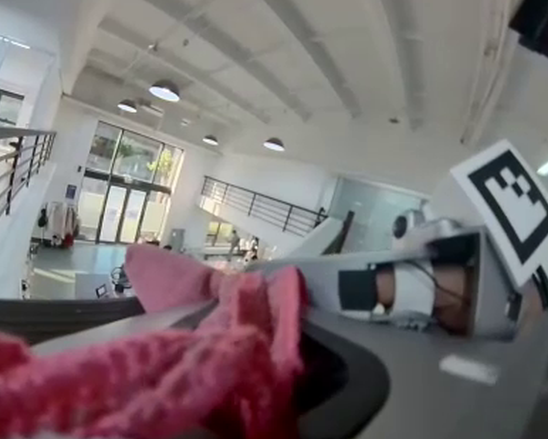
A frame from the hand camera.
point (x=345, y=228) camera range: 17.6 feet
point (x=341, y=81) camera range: 12.3 feet
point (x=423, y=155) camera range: 13.9 feet
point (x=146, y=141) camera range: 20.2 feet
